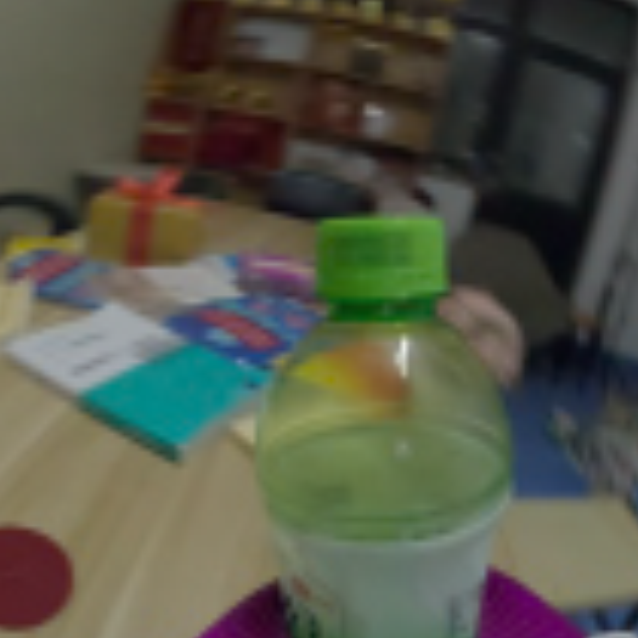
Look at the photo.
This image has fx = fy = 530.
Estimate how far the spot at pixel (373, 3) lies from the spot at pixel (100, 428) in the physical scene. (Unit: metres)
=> About 3.219 m apart.
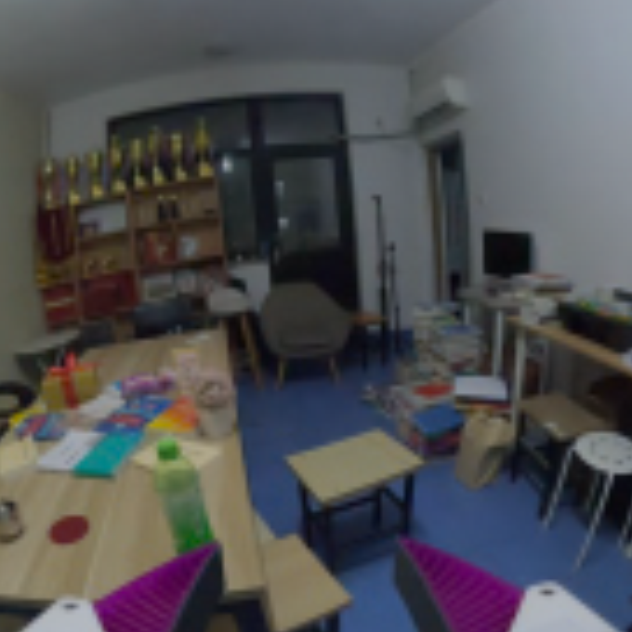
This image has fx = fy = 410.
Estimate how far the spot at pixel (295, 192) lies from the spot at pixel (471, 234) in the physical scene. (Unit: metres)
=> About 1.738 m apart.
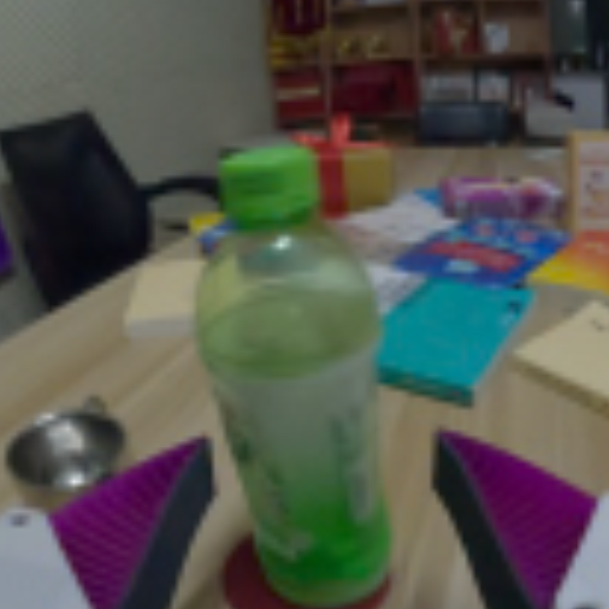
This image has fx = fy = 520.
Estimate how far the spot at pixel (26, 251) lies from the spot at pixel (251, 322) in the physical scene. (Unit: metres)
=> About 1.589 m apart.
